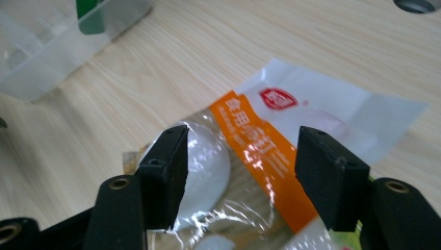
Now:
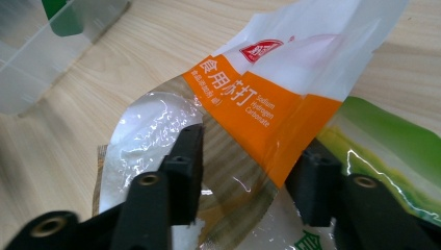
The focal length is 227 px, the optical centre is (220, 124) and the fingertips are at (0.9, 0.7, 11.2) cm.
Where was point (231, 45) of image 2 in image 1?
[250, 83]
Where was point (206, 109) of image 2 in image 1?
[230, 145]
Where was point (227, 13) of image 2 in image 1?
[247, 47]
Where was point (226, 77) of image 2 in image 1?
[246, 117]
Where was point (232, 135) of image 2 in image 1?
[254, 177]
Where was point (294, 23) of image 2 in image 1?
[309, 89]
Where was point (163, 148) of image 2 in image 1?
[195, 173]
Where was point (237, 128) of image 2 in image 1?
[258, 172]
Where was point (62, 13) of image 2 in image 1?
[92, 14]
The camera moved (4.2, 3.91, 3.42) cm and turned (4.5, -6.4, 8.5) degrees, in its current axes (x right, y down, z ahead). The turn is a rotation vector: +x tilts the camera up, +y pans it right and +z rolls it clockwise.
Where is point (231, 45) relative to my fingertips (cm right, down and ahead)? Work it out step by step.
In image 1: (250, 83)
Lens distortion: small
Corrected for the turn = (250, 83) rotated by (-4.5, 6.4, -8.5) degrees = (271, 95)
Disparity in y = 95 − 45 = 50 px
Pixels from centre = 95 − 124 = -29 px
Depth = (focal length × move down − pixels from centre × move ahead) ÷ disparity = (227 × 3.91 − (-29) × 3.42) ÷ 50 = (887.57 − (-99.18)) ÷ 50 = 986.75 ÷ 50 = 19.7 cm
Right of the camera = (x − centre x) × depth ÷ focal length = (231 − 220) × 19.7 ÷ 227 = 1.0 cm
Down from the camera = (y − centre y) × depth ÷ focal length = (45 − 124) × 19.7 ÷ 227 = -6.9 cm
Offset = (right, down, depth) − fingertips = (1.0, -6.9, 19.7) − (0.9, 0.7, 11.2) = (0.1, -7.6, 8.5) cm
Between the fingers? no
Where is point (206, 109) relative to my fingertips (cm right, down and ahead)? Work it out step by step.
In image 1: (230, 145)
Lens distortion: small
Corrected for the turn = (230, 145) rotated by (-4.5, 6.4, -8.5) degrees = (260, 160)
Disparity in x = 260 − 206 = 54 px
Pixels from centre = 260 − 220 = 40 px
Depth = (focal length × move right − pixels from centre × move ahead) ÷ disparity = (227 × 4.2 − 40 × 3.42) ÷ 54 = (953.4 − 136.8) ÷ 54 = 816.6 ÷ 54 = 15.1 cm
Right of the camera = (x − centre x) × depth ÷ focal length = (206 − 220) × 15.1 ÷ 227 = -0.9 cm
Down from the camera = (y − centre y) × depth ÷ focal length = (109 − 124) × 15.1 ÷ 227 = -1.0 cm
Offset = (right, down, depth) − fingertips = (-0.9, -1.0, 15.1) − (0.9, 0.7, 11.2) = (-1.8, -1.7, 3.9) cm
Between the fingers? no
